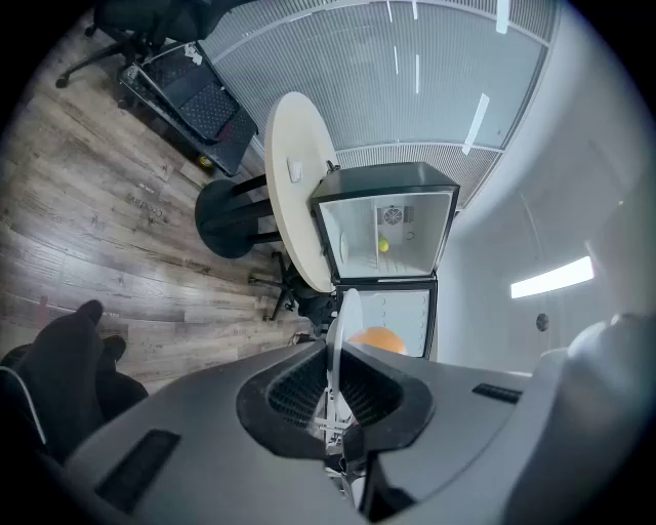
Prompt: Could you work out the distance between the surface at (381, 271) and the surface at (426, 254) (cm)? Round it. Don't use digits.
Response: twenty-one centimetres

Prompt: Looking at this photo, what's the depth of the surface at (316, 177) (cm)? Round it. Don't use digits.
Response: fifty-seven centimetres

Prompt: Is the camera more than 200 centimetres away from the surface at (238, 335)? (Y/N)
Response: N

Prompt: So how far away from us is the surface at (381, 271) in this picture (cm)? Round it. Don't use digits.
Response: sixty-seven centimetres

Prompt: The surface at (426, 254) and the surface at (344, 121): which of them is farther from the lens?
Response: the surface at (344, 121)

